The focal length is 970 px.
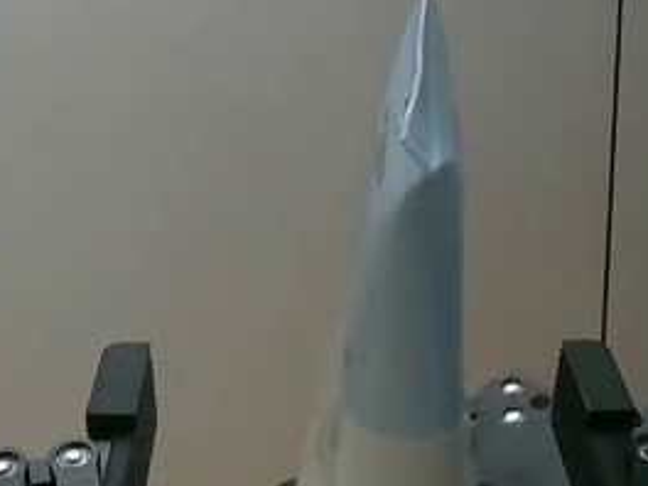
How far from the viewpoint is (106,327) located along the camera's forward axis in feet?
1.54

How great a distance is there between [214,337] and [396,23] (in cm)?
19.8

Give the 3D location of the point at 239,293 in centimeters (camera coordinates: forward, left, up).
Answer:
(50.5, 4.4, -2.6)

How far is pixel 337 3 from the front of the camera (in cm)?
51.3

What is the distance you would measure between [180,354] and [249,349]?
39mm

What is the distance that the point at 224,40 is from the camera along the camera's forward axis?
0.48 metres

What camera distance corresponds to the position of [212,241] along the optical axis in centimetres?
49.3

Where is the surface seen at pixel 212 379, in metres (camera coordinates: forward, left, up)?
(0.503, 0.057, -0.070)

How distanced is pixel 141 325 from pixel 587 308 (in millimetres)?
311

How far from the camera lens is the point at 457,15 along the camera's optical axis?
553mm

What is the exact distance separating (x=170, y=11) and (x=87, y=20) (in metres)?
0.04

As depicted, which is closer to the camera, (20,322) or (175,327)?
(20,322)

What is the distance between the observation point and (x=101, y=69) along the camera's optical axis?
453mm

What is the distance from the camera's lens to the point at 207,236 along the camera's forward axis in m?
0.49

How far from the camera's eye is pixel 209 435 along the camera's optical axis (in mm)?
506

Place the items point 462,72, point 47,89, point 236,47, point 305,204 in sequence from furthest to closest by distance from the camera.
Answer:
point 462,72 → point 305,204 → point 236,47 → point 47,89

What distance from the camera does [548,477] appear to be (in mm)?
242

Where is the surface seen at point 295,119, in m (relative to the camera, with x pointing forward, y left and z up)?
(0.509, 0.015, 0.066)

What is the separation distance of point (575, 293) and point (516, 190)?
0.09m

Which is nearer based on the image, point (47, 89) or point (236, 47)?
point (47, 89)

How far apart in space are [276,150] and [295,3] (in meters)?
0.08

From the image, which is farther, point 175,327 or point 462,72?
point 462,72

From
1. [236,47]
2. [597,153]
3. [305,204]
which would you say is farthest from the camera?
[597,153]
